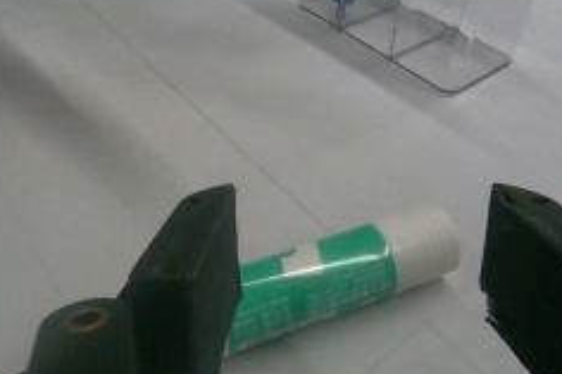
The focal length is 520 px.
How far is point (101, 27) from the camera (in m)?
0.303
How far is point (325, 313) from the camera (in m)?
0.162
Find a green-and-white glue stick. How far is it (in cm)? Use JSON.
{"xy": [315, 282], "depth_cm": 15.8}
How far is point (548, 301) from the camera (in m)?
0.078
